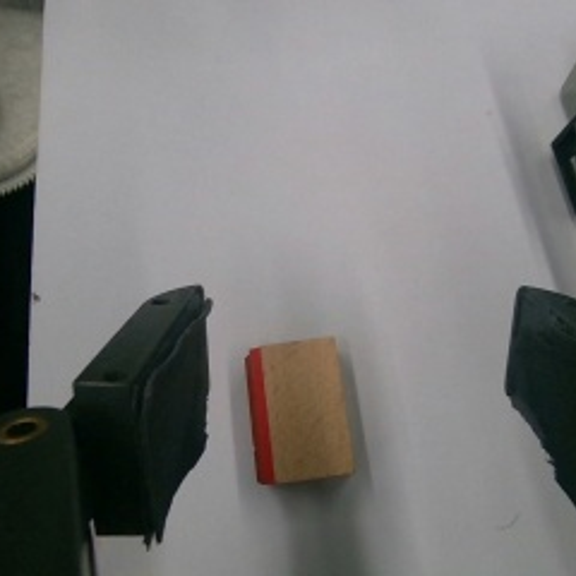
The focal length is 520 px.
(1) Along its longest axis, how long is the wooden block at x=294, y=368 in centimeters? Digits only.
Solution: 3.4
(2) How much jaw opening does the wooden block at x=294, y=368 require in centimeters? Digits only.
Solution: 2.3
(3) What's the distance from my viewpoint to the wooden block at x=294, y=368 in centimeters? Digits only.
Solution: 13.7
